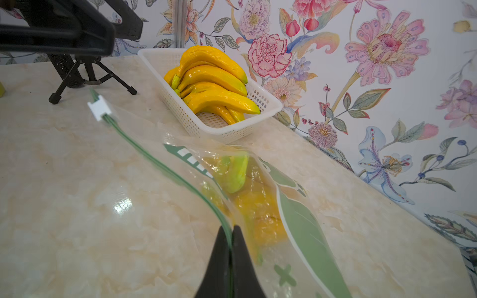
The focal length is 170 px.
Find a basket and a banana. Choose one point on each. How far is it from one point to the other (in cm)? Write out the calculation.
Basket: at (219, 130), depth ≈ 31.8 cm
Banana: at (206, 72), depth ≈ 45.7 cm
Difference in the image plane ≈ 16.4 cm
Depth difference = 45.7 − 31.8 = 13.9 cm
Total distance = √(difference in the image plane² + depth difference²) = √(16.4² + 13.9²) = 21.5 cm
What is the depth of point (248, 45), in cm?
59.8
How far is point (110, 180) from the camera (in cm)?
30.4
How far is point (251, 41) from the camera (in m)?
0.584
